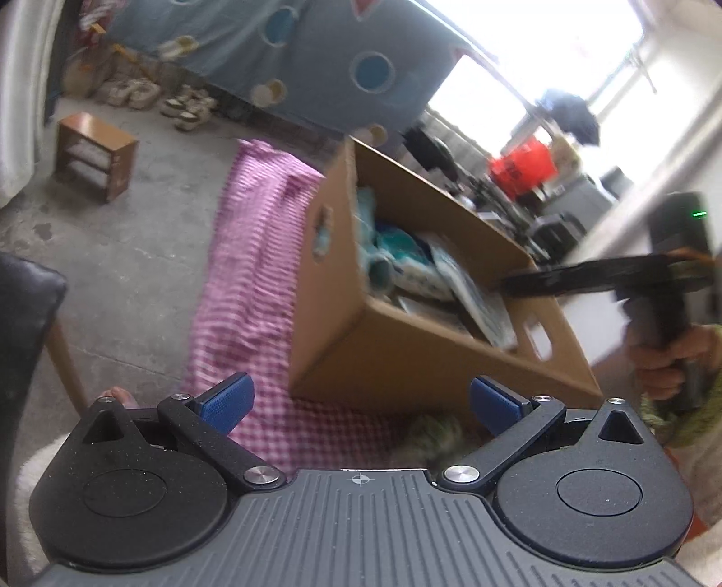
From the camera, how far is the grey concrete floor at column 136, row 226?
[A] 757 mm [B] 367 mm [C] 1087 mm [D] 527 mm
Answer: [A] 757 mm
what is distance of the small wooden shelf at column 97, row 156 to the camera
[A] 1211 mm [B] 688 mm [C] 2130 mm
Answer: [B] 688 mm
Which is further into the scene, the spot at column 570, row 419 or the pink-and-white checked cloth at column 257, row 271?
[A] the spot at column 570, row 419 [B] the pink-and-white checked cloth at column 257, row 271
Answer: [B] the pink-and-white checked cloth at column 257, row 271
